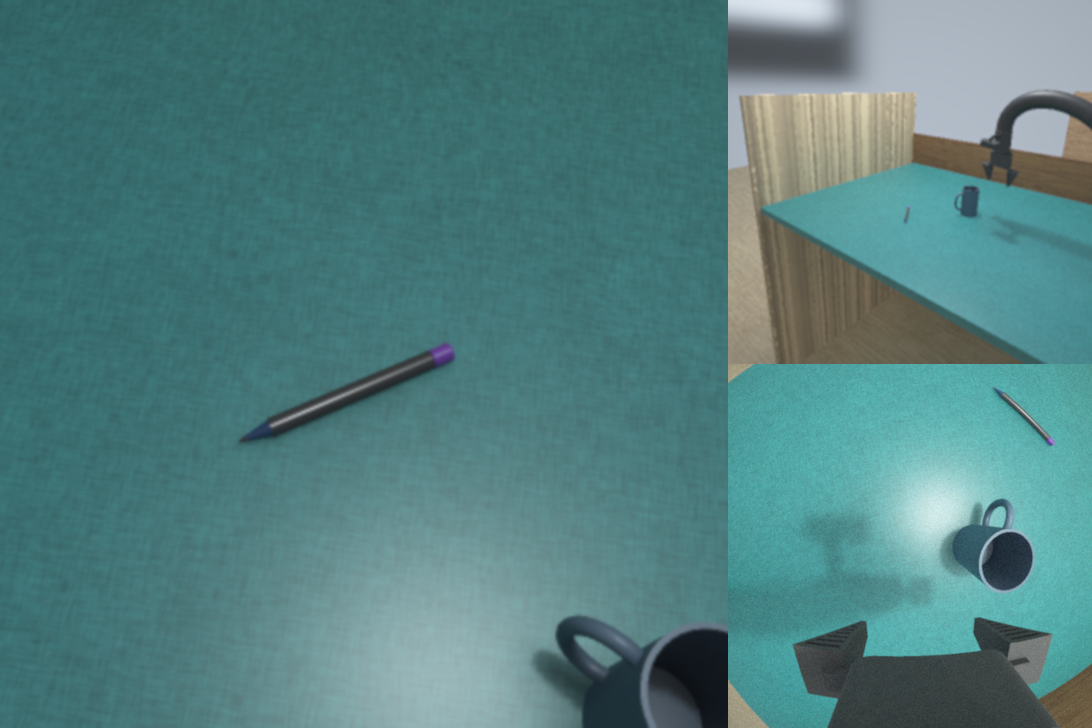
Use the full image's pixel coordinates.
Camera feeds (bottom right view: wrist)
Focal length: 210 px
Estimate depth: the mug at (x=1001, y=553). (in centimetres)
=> It's roughly 27.5 centimetres from the lens.
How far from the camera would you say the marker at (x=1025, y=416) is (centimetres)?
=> Around 26.9 centimetres.
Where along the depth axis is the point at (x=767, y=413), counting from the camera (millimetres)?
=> The camera is 260 millimetres from the point at (x=767, y=413).
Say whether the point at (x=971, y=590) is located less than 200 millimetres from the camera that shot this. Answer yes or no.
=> no
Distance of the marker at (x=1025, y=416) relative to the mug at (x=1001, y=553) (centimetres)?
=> I'd say 24.7 centimetres.
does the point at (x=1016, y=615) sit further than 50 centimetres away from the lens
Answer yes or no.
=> no
